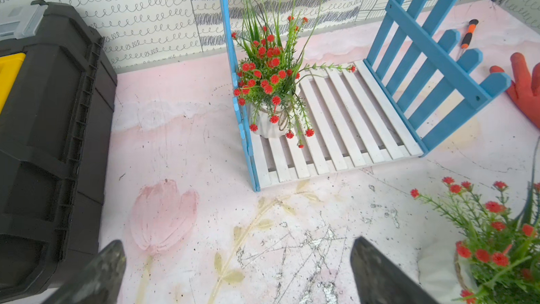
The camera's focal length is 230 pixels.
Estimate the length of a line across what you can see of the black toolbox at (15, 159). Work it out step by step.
Physical span ≈ 32.7 cm
Edge pixels: (15, 29), (15, 298)
Span in pixels = 298 - 29 = 269 px
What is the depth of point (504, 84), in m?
0.25
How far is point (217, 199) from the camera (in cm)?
37.2
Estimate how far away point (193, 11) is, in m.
0.50
